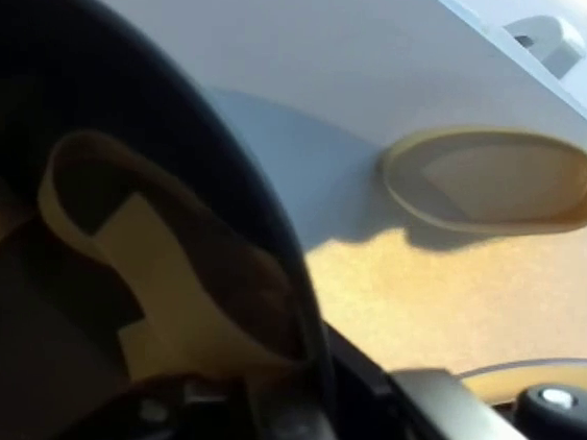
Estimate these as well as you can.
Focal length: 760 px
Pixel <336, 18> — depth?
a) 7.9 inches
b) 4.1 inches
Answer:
a
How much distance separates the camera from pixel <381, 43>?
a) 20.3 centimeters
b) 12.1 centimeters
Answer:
a
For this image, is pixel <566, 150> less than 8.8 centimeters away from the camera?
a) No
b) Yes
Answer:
a
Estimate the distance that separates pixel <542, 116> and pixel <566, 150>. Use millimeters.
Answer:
10 millimeters
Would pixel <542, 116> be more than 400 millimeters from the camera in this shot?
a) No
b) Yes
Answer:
a
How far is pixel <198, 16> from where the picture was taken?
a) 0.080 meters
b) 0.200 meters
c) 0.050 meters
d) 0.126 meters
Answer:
b
